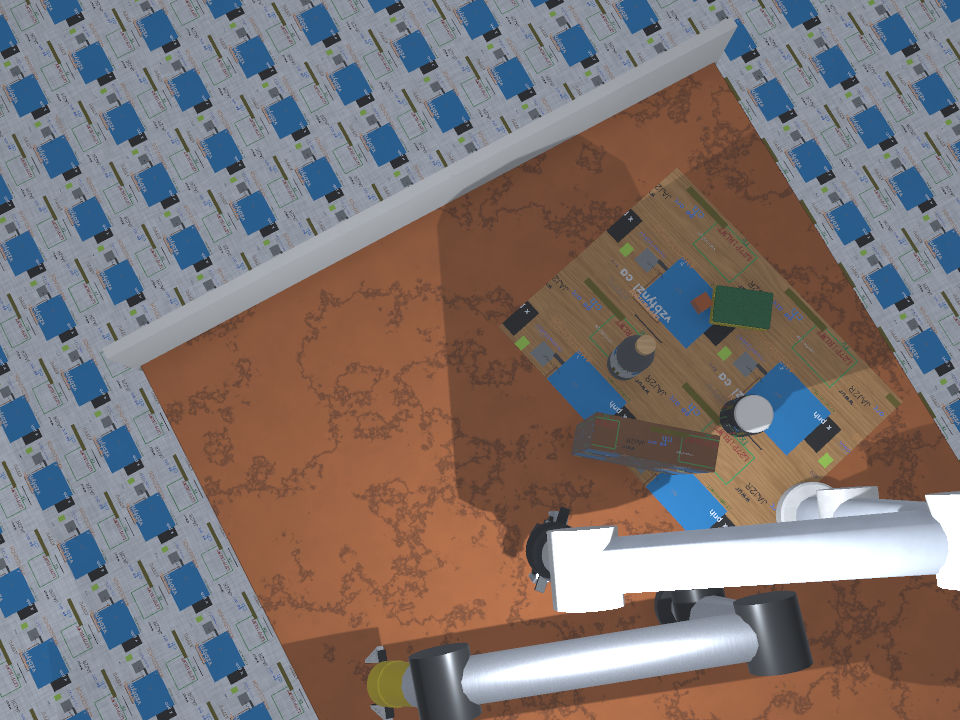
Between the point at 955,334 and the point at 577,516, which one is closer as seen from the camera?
the point at 577,516

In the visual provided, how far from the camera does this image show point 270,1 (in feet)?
8.60

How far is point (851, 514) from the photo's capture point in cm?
134.0

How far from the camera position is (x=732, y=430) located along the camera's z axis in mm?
1613

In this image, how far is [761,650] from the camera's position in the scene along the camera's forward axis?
48.46 inches

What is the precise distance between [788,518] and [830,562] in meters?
0.60

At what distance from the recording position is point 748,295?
1665 mm

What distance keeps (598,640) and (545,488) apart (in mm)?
414

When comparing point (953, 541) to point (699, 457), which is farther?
point (699, 457)

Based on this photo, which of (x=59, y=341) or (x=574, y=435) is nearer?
(x=574, y=435)

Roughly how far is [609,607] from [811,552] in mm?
250

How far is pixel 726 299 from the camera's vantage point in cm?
166.4

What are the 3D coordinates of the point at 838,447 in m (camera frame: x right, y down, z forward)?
(0.636, 0.155, 1.657)

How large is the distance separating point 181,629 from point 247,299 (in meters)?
1.15

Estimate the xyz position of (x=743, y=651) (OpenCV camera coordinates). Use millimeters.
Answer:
(349, 386, 1237)

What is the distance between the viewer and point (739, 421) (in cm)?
155.9

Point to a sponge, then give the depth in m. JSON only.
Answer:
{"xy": [741, 308], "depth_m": 1.661}

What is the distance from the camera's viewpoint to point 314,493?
164.7 cm

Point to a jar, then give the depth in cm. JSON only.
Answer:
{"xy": [746, 415], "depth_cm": 156.0}
